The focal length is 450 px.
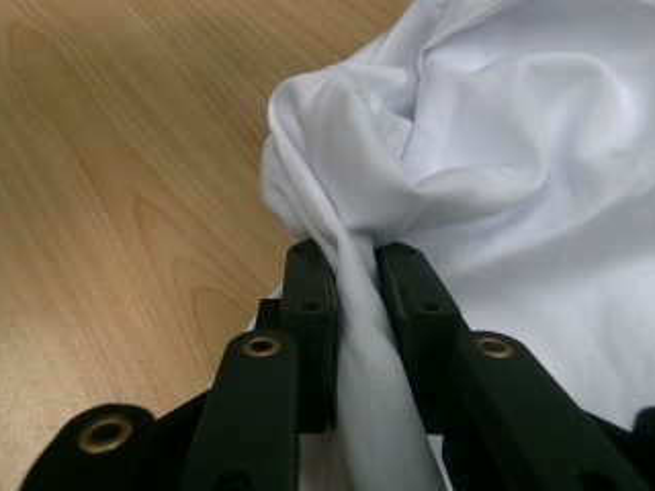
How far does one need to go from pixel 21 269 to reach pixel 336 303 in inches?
4.89

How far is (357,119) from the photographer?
105 millimetres

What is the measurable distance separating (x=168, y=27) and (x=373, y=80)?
13.8 cm

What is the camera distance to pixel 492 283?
0.14 m

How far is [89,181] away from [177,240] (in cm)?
4.5

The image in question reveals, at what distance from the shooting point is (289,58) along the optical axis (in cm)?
22.4

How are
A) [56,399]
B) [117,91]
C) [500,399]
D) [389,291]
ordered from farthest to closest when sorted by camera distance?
[117,91]
[56,399]
[389,291]
[500,399]

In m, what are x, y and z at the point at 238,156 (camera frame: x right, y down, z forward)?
(-0.038, -0.038, 0.188)

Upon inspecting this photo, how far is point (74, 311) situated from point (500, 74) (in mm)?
168

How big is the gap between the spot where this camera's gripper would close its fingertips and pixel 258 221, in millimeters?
70

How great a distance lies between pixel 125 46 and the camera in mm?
213

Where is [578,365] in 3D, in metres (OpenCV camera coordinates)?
(0.083, 0.040, 0.149)

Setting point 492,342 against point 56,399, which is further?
point 56,399

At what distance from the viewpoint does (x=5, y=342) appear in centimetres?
13.6

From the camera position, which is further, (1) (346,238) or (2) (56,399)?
(2) (56,399)

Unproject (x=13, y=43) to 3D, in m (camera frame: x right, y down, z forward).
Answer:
(-0.148, -0.095, 0.203)

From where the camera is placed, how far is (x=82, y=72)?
7.88 inches

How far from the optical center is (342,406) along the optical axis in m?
0.08

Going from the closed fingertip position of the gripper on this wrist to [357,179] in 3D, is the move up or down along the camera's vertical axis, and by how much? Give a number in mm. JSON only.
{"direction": "up", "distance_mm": 22}

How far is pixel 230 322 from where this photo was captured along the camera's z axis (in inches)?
5.95

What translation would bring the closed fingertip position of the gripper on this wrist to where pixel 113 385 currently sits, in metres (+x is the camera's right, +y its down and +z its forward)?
(-0.071, 0.037, 0.022)

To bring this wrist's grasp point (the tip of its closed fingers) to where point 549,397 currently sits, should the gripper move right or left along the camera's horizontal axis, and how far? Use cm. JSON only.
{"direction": "right", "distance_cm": 2.4}

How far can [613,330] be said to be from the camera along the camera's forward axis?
156 millimetres

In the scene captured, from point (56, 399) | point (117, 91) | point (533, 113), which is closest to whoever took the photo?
point (56, 399)

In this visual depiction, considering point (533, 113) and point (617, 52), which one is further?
point (617, 52)

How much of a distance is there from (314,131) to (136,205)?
0.297ft
